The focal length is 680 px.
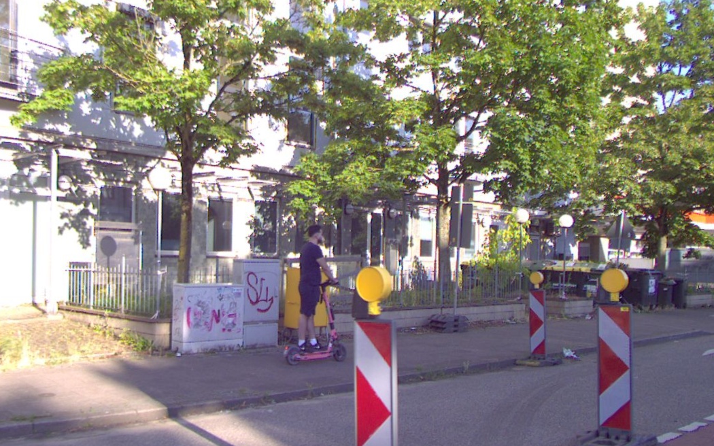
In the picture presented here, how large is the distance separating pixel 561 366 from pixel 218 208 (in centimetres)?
1099

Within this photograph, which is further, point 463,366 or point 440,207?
point 440,207

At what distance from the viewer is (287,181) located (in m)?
16.5

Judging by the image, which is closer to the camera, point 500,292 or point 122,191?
point 122,191

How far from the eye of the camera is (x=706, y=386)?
9153mm

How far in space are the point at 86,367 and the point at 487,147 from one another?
10762mm

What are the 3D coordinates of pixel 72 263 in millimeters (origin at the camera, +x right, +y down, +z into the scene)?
(-6227, 830, 14096)

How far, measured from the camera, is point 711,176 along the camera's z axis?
25.7 metres

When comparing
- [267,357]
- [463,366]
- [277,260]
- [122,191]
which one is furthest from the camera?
[122,191]

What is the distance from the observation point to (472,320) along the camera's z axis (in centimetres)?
1575

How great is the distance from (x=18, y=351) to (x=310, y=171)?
10330 millimetres

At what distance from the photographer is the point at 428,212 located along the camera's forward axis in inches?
982

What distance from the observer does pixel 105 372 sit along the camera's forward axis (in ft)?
26.1

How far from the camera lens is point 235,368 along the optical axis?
8636mm

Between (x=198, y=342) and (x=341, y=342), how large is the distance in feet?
6.96

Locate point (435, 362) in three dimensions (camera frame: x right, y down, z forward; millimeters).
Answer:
(1134, 1996, 10178)

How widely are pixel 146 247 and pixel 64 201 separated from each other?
2309 mm

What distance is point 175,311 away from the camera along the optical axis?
9834 mm

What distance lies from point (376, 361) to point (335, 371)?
3.80ft

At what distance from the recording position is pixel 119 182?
49.8 ft

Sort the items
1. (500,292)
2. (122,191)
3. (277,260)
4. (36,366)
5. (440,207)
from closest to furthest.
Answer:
(36,366)
(277,260)
(122,191)
(440,207)
(500,292)

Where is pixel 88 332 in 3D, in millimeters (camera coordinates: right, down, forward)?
(-4381, 1711, 10508)

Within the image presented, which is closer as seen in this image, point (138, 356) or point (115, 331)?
point (138, 356)
